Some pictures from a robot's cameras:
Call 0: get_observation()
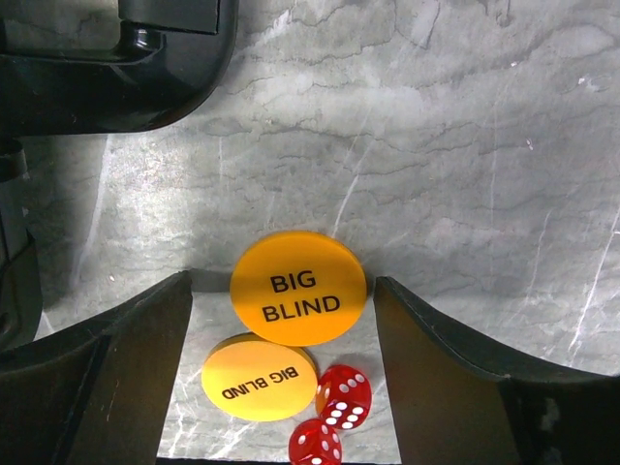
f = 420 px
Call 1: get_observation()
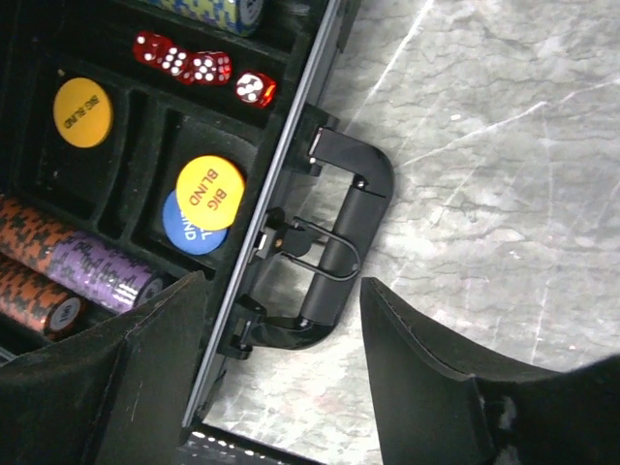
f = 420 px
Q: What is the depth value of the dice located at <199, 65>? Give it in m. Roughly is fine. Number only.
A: 0.25
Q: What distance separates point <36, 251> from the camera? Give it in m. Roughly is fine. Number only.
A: 0.28
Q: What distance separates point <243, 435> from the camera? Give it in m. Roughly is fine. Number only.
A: 0.32
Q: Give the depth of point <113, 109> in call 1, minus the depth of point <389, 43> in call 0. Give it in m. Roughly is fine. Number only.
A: 0.17
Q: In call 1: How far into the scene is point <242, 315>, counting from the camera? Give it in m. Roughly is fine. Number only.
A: 0.25
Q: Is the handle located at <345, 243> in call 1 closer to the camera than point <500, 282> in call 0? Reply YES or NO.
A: NO.
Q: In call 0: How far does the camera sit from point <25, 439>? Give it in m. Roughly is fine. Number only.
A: 0.06
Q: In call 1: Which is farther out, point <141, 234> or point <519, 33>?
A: point <141, 234>
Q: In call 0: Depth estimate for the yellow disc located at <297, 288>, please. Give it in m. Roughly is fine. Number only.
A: 0.15
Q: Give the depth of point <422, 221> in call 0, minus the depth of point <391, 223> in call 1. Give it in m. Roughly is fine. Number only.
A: -0.12
